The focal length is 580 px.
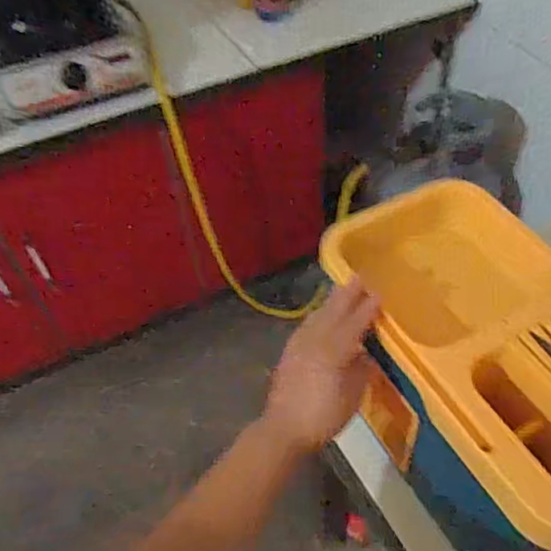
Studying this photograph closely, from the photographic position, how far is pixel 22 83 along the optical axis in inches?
46.12

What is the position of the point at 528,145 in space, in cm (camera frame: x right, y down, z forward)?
(64.4, -31.6, 146.8)

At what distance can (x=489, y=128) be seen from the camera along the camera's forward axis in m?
1.38

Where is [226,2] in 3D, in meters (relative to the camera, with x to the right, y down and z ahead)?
(-0.115, -0.676, 1.536)

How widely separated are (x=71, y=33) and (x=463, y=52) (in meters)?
0.95

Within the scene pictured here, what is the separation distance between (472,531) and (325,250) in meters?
0.33

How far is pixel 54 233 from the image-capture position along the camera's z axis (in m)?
1.33

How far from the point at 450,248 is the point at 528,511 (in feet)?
0.88

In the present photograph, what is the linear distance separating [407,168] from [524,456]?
42.87 inches

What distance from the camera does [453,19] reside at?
150.9cm

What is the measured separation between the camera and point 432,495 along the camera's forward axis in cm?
58.7

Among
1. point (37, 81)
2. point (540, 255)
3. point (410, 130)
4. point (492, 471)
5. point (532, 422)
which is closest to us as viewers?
point (492, 471)

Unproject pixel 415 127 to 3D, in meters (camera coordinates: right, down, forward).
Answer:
(0.341, -0.343, 1.407)

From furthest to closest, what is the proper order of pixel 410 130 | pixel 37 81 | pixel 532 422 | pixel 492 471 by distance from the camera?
pixel 410 130, pixel 37 81, pixel 532 422, pixel 492 471

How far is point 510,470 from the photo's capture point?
0.41 metres

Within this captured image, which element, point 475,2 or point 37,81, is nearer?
point 37,81

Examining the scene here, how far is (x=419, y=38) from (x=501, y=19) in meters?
0.21

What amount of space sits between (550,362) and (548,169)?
1.11 metres

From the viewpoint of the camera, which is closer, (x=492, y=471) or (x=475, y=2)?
(x=492, y=471)

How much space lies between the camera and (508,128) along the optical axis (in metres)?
1.41

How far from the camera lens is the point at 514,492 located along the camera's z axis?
0.40m

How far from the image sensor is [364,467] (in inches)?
24.21

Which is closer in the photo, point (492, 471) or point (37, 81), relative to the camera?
point (492, 471)
